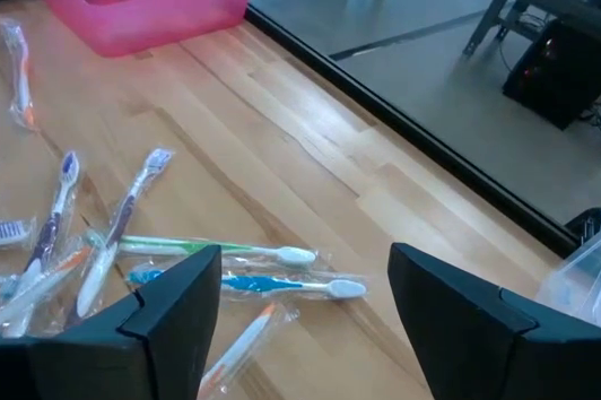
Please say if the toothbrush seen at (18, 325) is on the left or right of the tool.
It's left for the toothbrush seen at (18, 325).
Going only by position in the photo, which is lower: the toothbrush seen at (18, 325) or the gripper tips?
In the photo, the toothbrush seen at (18, 325) appears lower than the gripper tips.
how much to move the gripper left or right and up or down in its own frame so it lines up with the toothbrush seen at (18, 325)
Move the gripper 169 millimeters left and 93 millimeters down.
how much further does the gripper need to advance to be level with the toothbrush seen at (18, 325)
The toothbrush seen at (18, 325): 84 millimeters.
